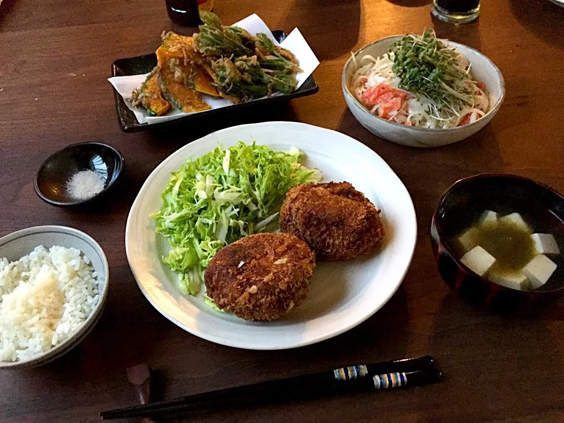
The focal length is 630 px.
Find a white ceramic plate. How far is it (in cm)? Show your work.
Pixel: (327, 284)
Edge pixels: (132, 269), (414, 222)
Apparent span = sqrt((414 - 132)^2 + (269 - 222)^2) = 286 px
True span: about 24.9 cm
Depth = focal length * true span / apparent span = 630 * 24.9 / 286 = 54.8 cm
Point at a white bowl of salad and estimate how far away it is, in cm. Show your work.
Pixel: (422, 90)
Edge pixels: (342, 83), (504, 96)
Apparent span = sqrt((504 - 342)^2 + (96 - 83)^2) = 163 px
True span: about 16.6 cm
Depth = focal length * true span / apparent span = 630 * 16.6 / 163 = 64.2 cm
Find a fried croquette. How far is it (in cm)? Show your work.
Pixel: (261, 275)
Edge pixels: (208, 289), (315, 260)
Apparent span = sqrt((315 - 208)^2 + (289 - 260)^2) = 111 px
True span: about 9.1 cm
Depth = focal length * true span / apparent span = 630 * 9.1 / 111 = 51.6 cm
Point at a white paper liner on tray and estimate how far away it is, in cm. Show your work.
Pixel: (219, 102)
Edge pixels: (126, 104), (309, 46)
Apparent span = sqrt((309 - 126)^2 + (104 - 46)^2) = 192 px
True span: about 21.5 cm
Depth = focal length * true span / apparent span = 630 * 21.5 / 192 = 70.5 cm
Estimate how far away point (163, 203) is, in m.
0.597
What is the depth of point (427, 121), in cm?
64.4
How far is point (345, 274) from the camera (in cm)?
55.2
